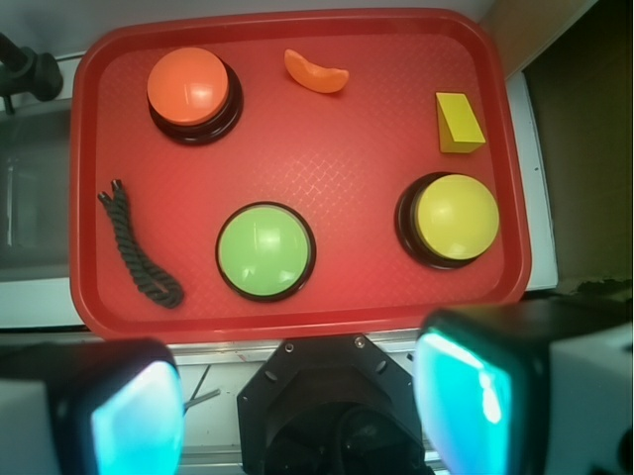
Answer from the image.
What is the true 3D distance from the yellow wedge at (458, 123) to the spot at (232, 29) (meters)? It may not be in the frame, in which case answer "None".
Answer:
0.223
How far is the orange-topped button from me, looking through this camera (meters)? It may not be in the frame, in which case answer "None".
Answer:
0.258
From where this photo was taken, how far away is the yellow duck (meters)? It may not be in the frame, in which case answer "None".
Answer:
None
